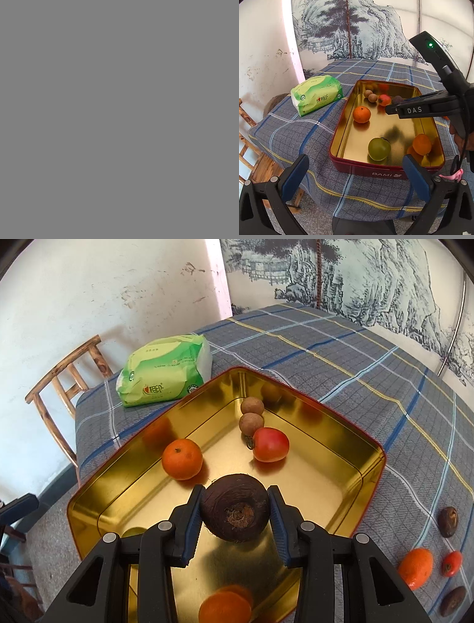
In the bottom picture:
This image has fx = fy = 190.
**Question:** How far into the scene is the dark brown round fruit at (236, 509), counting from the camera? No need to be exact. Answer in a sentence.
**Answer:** From the viewpoint of this photo, the dark brown round fruit at (236, 509) is 97 mm away.

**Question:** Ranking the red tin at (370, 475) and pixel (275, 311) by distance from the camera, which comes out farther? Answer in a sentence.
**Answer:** For the red tin at (370, 475) versus pixel (275, 311), the deeper object is pixel (275, 311).

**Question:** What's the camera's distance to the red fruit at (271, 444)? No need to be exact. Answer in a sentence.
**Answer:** The red fruit at (271, 444) appears at a camera distance of 160 mm.

